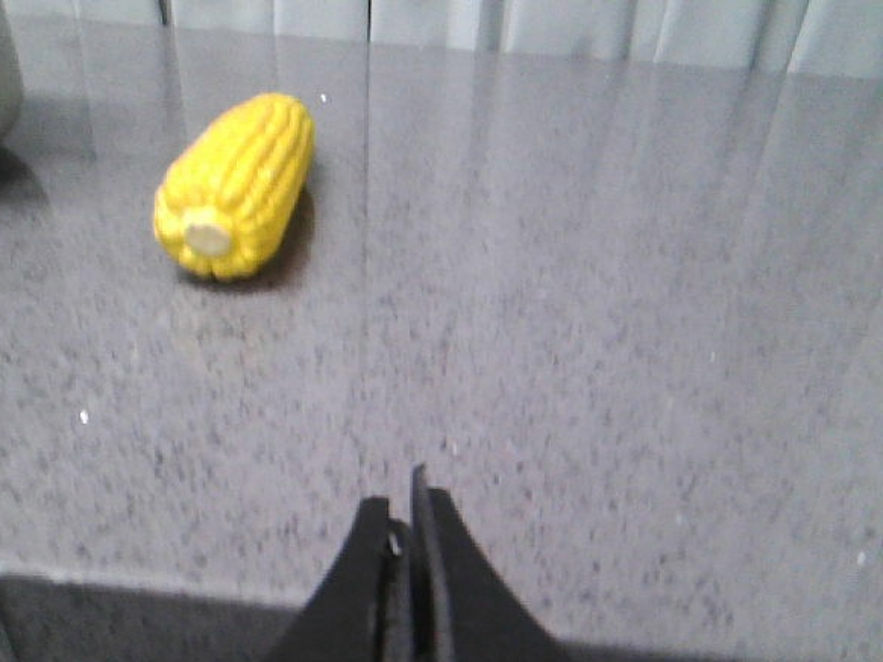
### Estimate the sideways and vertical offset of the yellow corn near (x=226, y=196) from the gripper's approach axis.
0.067 metres left; 0.025 metres up

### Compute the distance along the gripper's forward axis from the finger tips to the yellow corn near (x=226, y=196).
about 0.185 metres

